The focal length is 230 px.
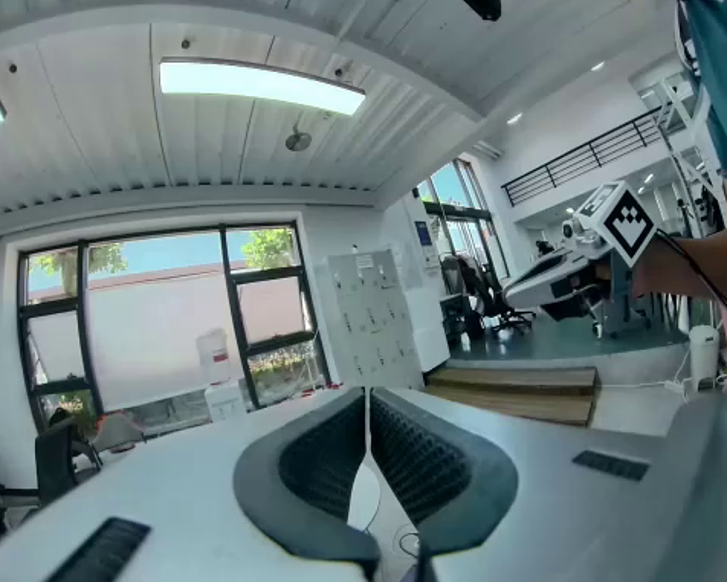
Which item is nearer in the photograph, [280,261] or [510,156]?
[280,261]

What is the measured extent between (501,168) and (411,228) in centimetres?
668.5

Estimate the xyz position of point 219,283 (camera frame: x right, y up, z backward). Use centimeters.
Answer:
(-200.3, 8.3, -290.4)

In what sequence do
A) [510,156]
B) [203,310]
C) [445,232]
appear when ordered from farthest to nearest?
1. [510,156]
2. [445,232]
3. [203,310]

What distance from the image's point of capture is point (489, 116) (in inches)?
82.24

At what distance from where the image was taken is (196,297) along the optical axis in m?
2.722

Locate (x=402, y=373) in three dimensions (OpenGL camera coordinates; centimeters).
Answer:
(53.8, -115.8, -311.3)

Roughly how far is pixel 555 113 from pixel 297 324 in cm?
988.4

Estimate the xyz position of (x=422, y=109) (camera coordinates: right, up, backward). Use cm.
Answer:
(69.0, 213.6, -219.6)

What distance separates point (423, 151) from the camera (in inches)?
114.93

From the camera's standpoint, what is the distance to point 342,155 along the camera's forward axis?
9.145 ft

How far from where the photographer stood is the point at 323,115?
6.559 feet

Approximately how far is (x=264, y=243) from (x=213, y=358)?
1881 mm

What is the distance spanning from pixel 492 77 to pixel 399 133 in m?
1.332

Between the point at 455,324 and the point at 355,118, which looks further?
the point at 455,324

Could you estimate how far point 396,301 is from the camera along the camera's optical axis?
10.771 feet

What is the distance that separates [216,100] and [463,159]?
8.719 metres

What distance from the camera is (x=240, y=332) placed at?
288.0 cm

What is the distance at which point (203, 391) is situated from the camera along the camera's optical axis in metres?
2.580

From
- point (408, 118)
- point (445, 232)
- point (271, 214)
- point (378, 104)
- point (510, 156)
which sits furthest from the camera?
point (510, 156)

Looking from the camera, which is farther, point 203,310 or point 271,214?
point 271,214

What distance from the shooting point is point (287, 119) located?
1923 mm

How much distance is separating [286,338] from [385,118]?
10.436 feet
